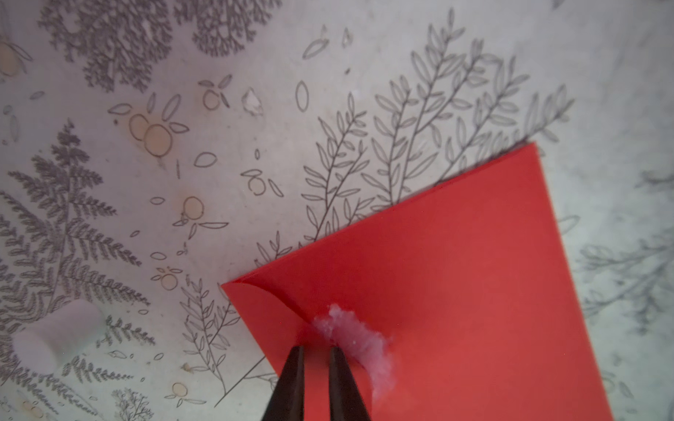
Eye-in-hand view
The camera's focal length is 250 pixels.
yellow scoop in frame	No
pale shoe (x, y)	Not visible
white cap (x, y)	column 59, row 335
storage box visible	No
